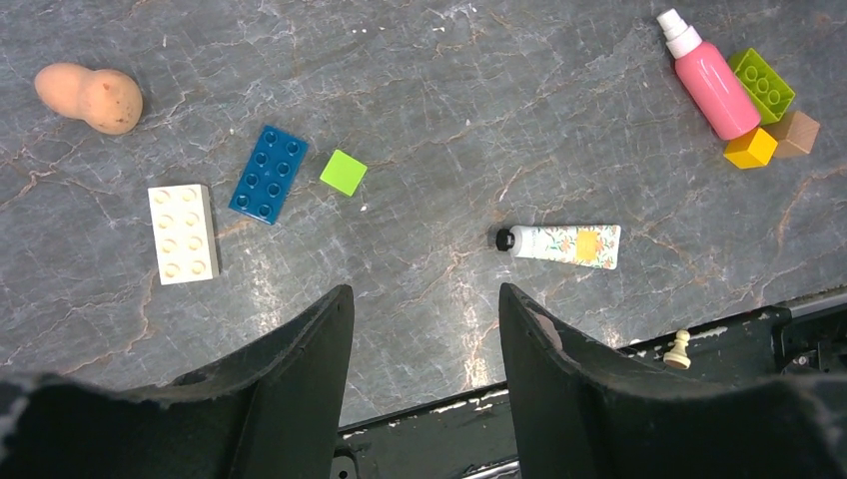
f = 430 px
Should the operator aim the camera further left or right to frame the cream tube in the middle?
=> right
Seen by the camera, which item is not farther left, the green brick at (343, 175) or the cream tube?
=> the cream tube
